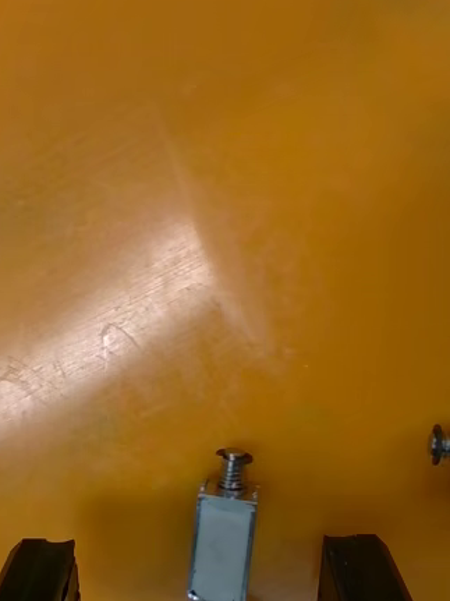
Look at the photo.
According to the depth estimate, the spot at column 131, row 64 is 10.4 cm from the camera.
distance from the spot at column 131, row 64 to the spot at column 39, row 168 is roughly 2.7 cm
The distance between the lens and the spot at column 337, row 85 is 10.0 cm.
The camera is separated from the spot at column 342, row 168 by 10.1 cm.
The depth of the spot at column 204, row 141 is 10.4 cm.
